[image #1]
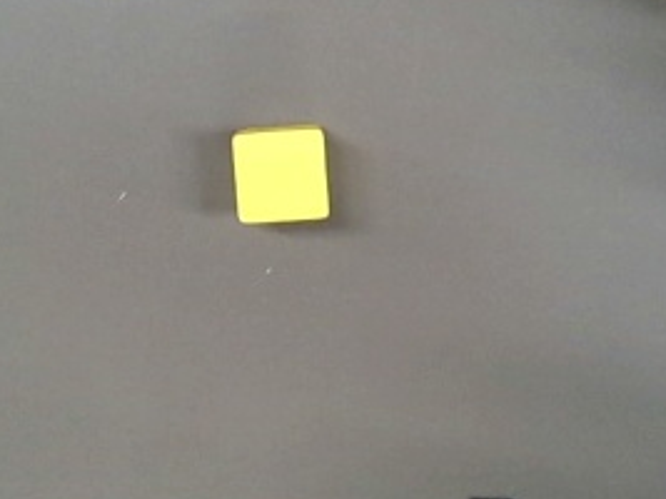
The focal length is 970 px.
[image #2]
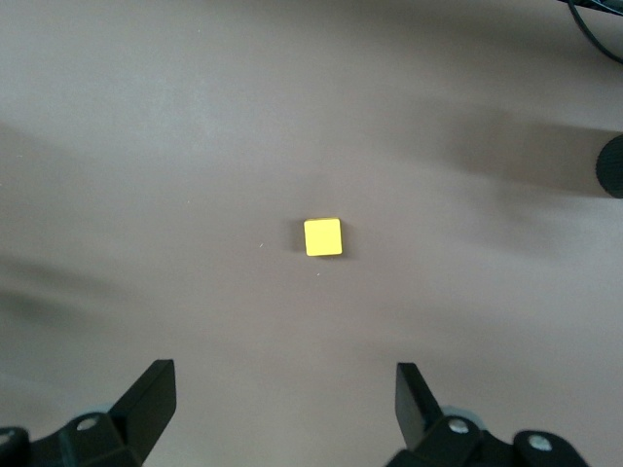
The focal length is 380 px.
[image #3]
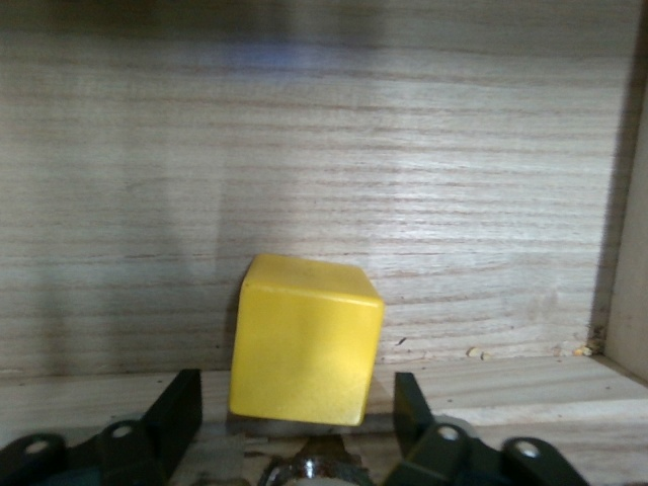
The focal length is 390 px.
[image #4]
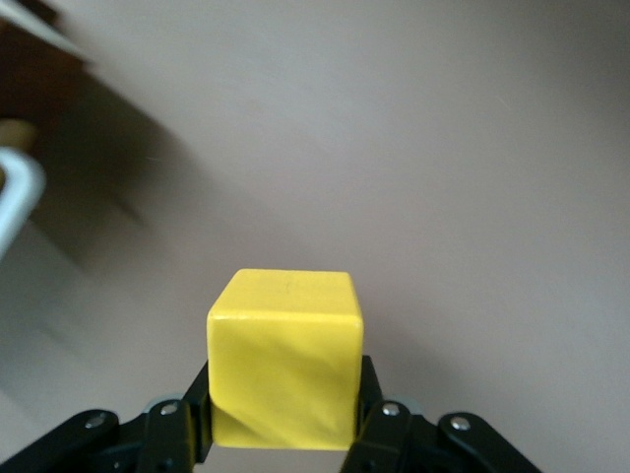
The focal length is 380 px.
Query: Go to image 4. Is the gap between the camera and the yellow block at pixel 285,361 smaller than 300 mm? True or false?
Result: True
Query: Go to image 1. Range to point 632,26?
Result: ~561 mm
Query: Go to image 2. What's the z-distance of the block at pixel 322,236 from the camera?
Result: ~527 mm
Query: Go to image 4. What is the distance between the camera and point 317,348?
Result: ~121 mm
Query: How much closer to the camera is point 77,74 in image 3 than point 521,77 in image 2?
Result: 385 mm
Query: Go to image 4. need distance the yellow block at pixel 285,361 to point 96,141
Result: ~380 mm
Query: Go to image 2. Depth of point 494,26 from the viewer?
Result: ~530 mm
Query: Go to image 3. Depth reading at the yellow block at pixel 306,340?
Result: ~133 mm
